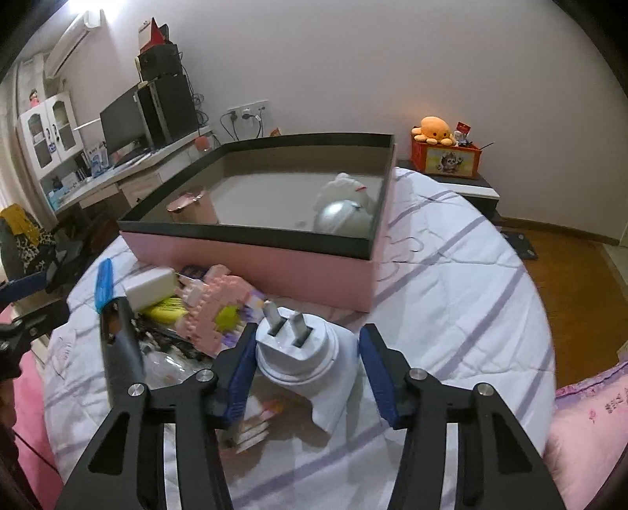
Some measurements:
The z-distance from the camera to the spot at pixel [322, 387] is 9.5 centimetres.
The estimated distance from the white plug adapter at [298, 349] to the pink box at [251, 267] is 8.9 centimetres.
Subtracting the depth of the white plug adapter at [298, 349] from that of the striped bedspread at [451, 283] gives 6.6 centimetres.
A string stretched from the spot at pixel [180, 387] to the striped bedspread at [451, 283] would measure 17.7 centimetres.
